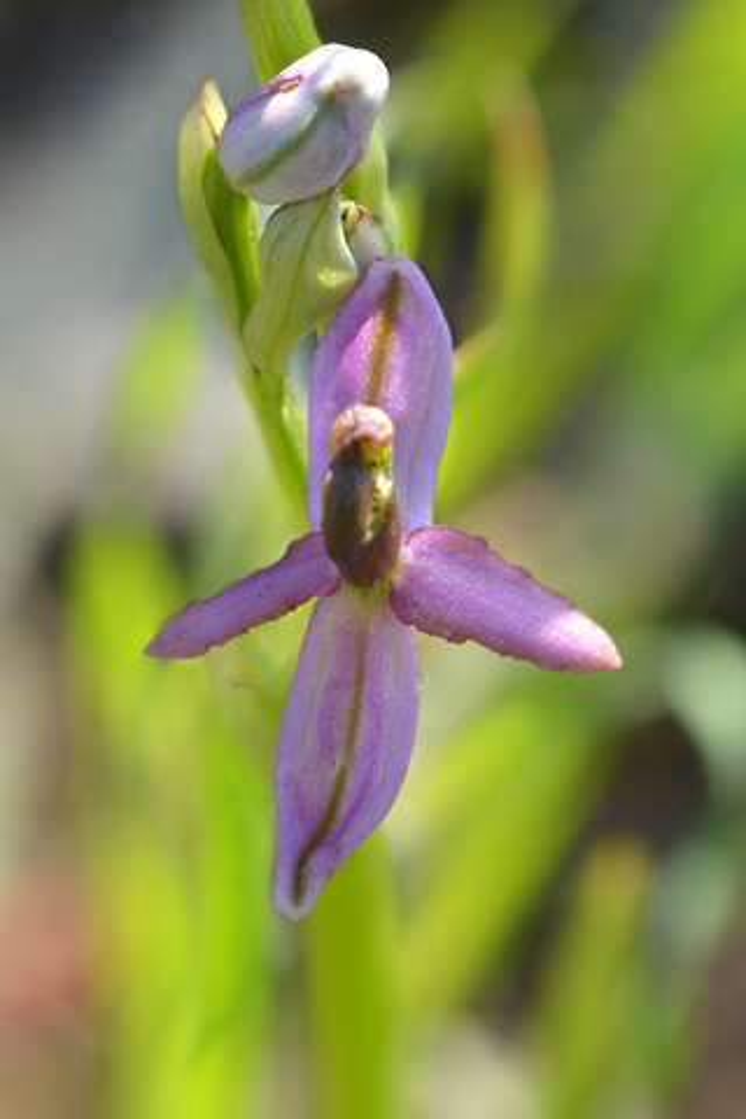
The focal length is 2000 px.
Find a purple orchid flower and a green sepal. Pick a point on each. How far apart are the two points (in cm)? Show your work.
Purple orchid flower: pixel (376, 583), depth ~ 7.7 cm
Green sepal: pixel (217, 210), depth ~ 8.1 cm
Offset in the image plane ~ 1.6 cm
Depth offset = 8.1 - 7.7 = 0.4 cm
Total distance = sqrt(offset in the image plane**2 + depth offset**2) = sqrt(1.6**2 + 0.4**2) = 1.6 cm
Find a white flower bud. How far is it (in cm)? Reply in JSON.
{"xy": [304, 127], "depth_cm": 7.3}
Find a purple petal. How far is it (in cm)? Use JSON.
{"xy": [341, 740], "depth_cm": 7.5}
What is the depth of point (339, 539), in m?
0.075
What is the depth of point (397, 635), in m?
0.079
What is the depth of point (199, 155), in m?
0.080
